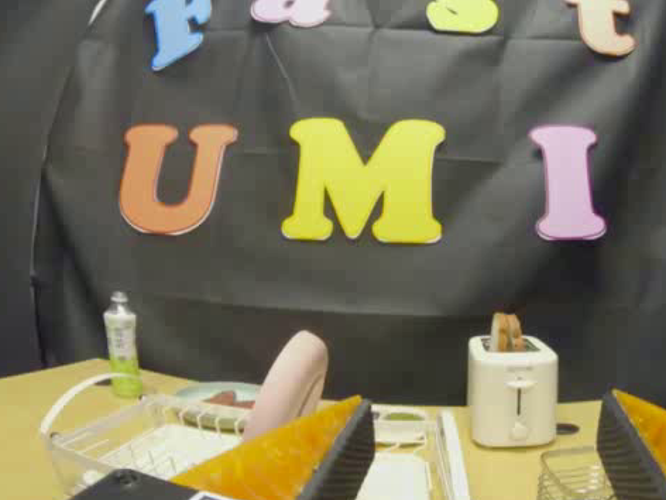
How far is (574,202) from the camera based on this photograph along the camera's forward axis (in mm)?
914

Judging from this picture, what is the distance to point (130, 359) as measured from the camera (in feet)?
2.396

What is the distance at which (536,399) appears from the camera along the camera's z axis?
0.542m

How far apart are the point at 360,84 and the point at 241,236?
1.610 feet

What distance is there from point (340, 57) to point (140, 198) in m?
0.632

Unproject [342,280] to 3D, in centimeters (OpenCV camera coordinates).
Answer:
(1.8, 7.4, 97.9)

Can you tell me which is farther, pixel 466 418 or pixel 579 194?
pixel 579 194

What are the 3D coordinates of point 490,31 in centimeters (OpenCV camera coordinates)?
(37.1, -66.1, 101.5)

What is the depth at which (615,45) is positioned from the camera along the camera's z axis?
36.89 inches

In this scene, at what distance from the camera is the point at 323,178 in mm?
1014

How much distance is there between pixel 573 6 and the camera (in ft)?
3.219

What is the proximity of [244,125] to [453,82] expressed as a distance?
52.0cm

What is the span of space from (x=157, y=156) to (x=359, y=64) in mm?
565

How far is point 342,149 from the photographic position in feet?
3.339

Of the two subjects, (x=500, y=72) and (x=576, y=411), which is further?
(x=500, y=72)

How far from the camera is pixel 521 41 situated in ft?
3.283

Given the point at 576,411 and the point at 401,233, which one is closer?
the point at 576,411

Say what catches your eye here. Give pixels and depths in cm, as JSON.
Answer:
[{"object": "toaster", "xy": [512, 390], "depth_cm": 55.6}, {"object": "dish rack", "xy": [411, 489], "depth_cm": 45.2}]
